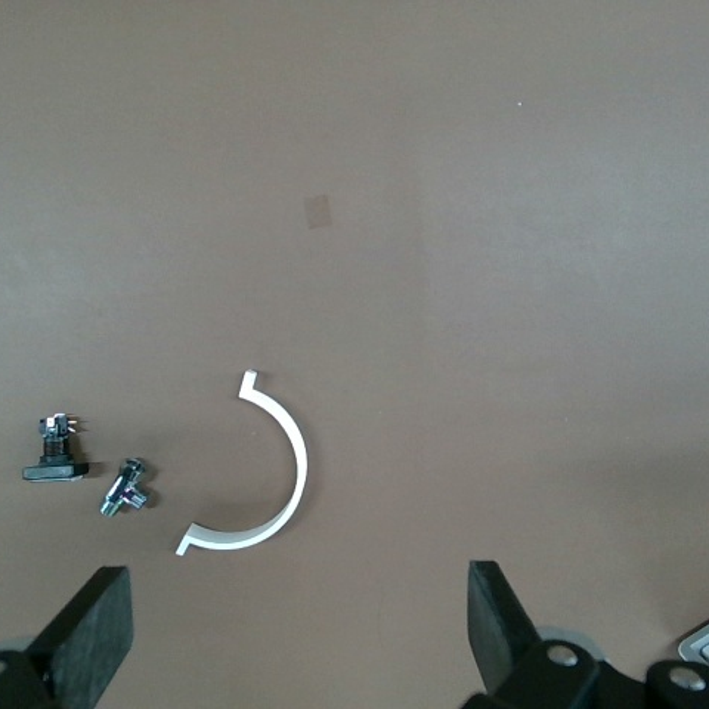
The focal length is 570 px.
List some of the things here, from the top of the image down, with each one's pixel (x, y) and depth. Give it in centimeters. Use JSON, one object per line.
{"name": "silver metal fitting", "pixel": [124, 489], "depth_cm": 56.0}
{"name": "white curved plastic part", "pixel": [197, 535], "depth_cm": 56.1}

